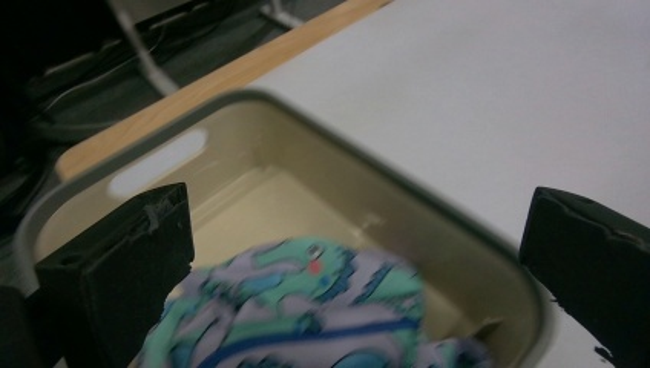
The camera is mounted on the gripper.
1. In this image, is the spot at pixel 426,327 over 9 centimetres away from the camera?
yes
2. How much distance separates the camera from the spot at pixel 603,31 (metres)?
0.432 metres
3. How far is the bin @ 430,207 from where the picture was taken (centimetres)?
22.9 centimetres
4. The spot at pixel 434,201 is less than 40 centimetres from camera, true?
yes
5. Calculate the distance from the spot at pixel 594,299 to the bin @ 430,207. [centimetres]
16.1 centimetres
